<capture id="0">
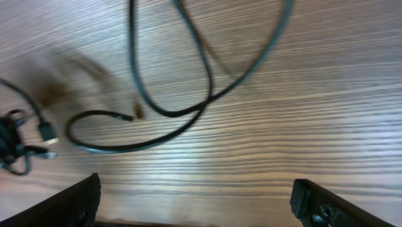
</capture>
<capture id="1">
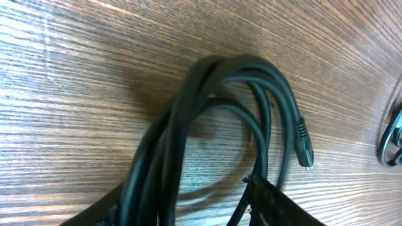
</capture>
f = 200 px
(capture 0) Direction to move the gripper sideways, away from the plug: right.
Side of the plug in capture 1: right.
